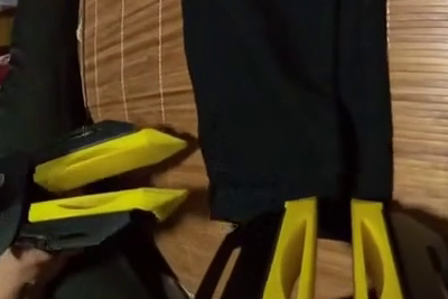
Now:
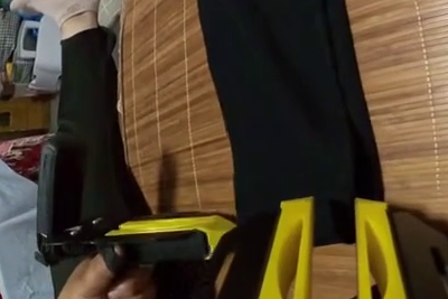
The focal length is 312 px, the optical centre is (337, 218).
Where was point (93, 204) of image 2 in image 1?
[40, 150]
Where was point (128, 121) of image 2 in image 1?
[88, 52]
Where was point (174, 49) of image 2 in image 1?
out of view
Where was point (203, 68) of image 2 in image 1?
out of view
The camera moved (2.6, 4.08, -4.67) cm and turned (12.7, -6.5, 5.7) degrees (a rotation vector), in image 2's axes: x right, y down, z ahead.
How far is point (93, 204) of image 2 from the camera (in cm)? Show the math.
Match in image 1: (40, 150)
Lens distortion: too large to triangulate
Depth ~ 38.1 cm
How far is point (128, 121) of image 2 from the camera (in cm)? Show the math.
Match in image 1: (88, 52)
Lens distortion: too large to triangulate
Depth ~ 40.5 cm
